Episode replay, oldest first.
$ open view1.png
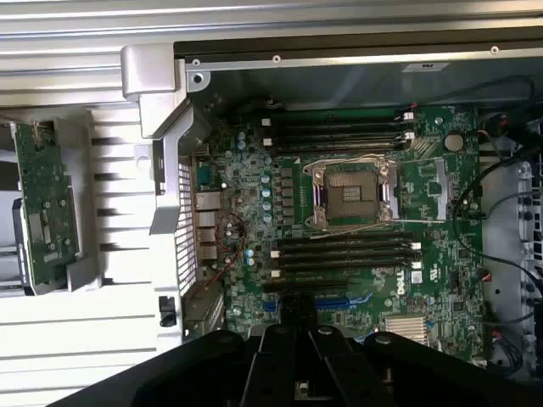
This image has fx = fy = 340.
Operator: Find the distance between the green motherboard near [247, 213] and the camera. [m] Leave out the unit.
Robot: 0.357
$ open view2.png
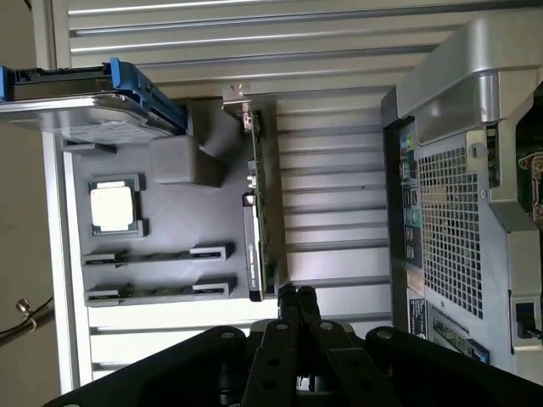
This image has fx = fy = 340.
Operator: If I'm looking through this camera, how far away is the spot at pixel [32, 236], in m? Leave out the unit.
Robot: 1.218
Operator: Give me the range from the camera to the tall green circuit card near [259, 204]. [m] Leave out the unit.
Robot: 0.268
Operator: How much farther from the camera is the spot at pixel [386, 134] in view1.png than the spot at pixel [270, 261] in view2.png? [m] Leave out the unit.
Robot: 0.056
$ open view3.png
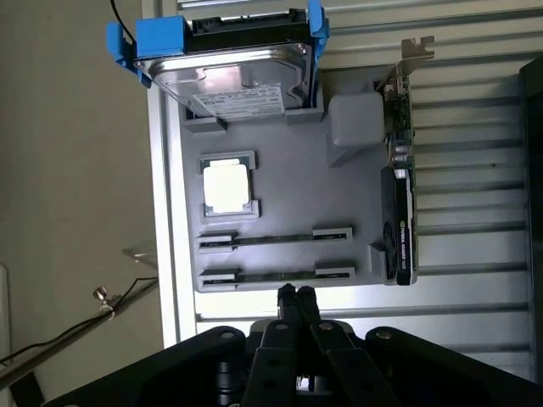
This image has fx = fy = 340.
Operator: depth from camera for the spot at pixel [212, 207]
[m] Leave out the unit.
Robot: 0.322
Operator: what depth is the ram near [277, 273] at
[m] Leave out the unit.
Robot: 0.326
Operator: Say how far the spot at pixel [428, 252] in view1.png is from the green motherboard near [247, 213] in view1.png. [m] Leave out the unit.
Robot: 0.200
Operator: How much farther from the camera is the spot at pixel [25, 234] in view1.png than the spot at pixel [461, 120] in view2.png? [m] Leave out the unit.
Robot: 0.082
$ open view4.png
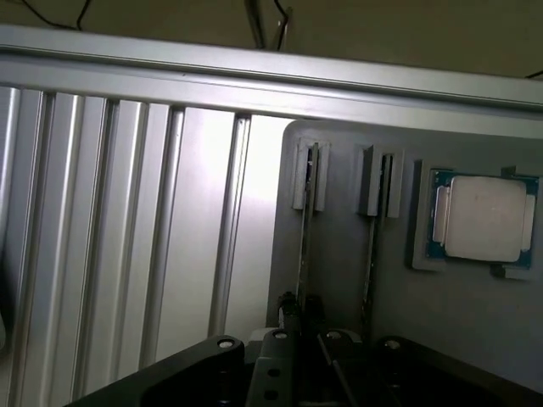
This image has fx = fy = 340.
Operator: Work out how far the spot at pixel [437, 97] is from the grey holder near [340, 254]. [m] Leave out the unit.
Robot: 0.106
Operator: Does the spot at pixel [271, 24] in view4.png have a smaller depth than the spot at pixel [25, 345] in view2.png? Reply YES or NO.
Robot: YES
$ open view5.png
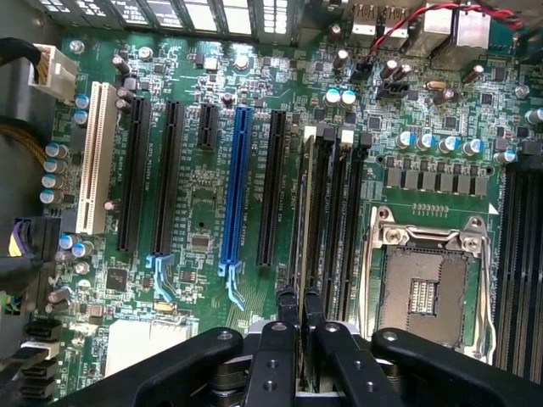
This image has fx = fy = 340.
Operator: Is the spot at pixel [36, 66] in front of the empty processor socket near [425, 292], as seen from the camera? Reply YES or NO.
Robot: YES
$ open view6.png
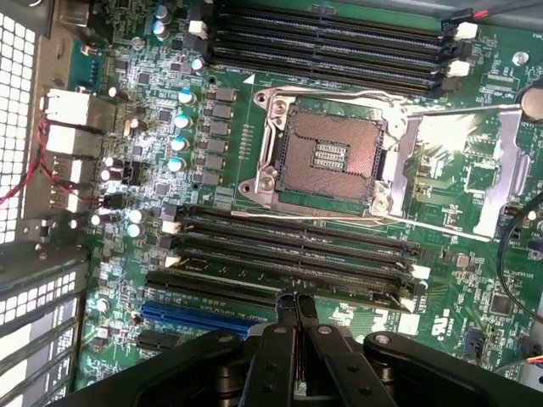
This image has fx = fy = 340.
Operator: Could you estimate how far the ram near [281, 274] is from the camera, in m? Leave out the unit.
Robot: 0.205
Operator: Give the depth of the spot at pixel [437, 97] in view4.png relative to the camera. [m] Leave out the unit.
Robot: 0.190
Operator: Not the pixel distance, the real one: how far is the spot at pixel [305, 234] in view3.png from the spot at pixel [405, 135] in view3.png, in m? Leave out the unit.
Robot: 0.130
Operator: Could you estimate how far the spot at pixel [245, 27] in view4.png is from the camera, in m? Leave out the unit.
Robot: 1.045
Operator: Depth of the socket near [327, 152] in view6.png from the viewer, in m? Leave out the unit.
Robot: 0.202
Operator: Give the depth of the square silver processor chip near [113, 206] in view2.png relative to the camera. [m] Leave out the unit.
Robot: 0.333
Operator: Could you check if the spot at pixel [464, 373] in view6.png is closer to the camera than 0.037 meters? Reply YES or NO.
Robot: NO
